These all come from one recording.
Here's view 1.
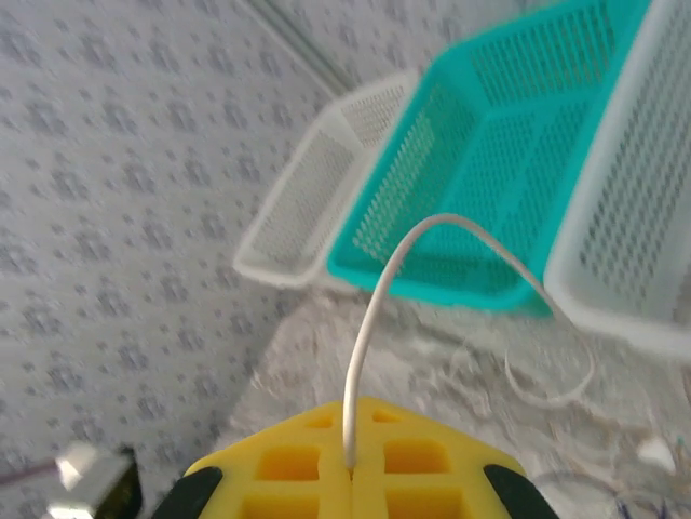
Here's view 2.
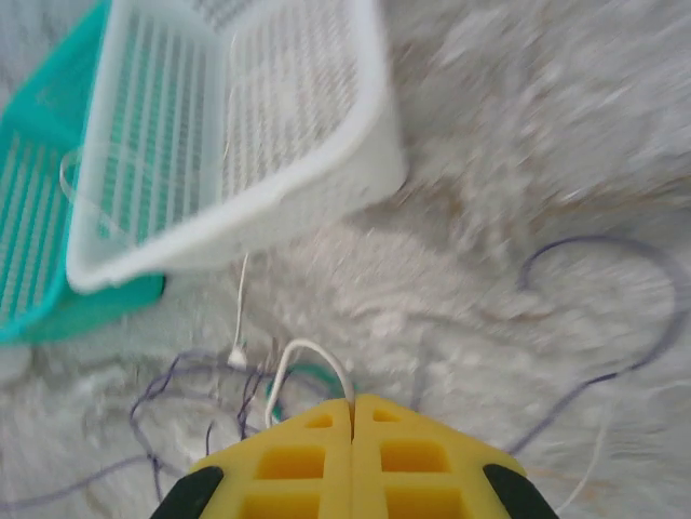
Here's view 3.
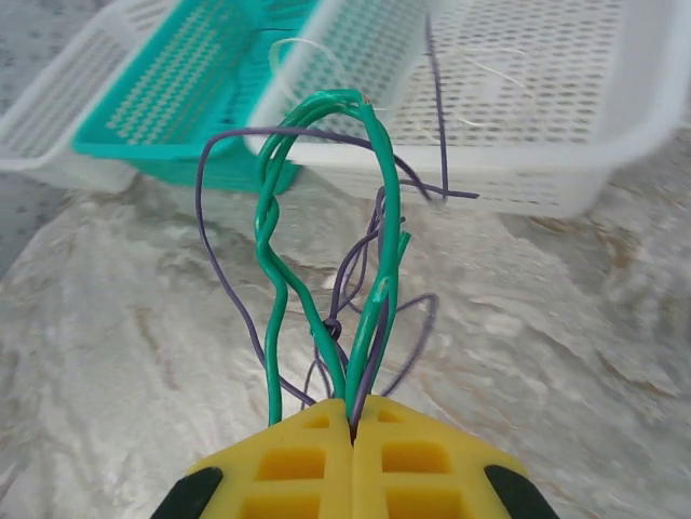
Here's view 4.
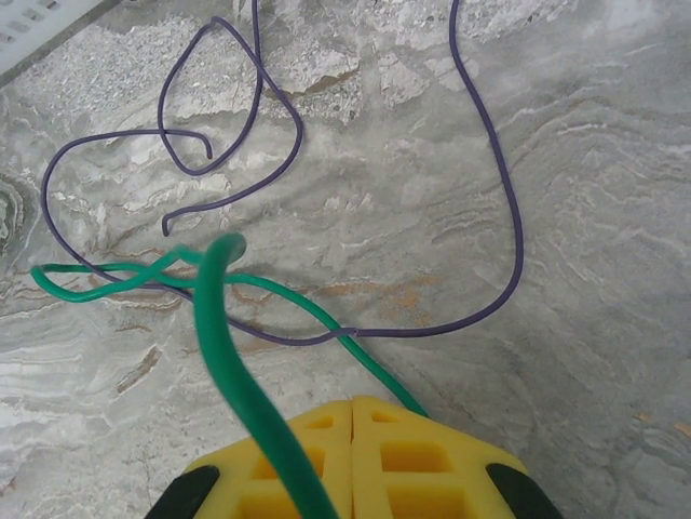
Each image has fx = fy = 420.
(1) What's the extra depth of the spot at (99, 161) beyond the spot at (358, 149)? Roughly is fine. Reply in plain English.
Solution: 5 cm behind.
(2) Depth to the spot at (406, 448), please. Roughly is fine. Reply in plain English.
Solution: Its depth is about 7 cm.
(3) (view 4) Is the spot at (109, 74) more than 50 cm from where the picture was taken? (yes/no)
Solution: no
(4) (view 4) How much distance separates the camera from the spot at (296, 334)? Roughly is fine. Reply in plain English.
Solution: Approximately 13 cm.
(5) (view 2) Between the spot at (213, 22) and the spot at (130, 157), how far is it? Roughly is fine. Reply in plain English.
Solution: They're about 20 cm apart.
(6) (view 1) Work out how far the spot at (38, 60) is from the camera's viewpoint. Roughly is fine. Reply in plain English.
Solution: About 53 cm from the camera.
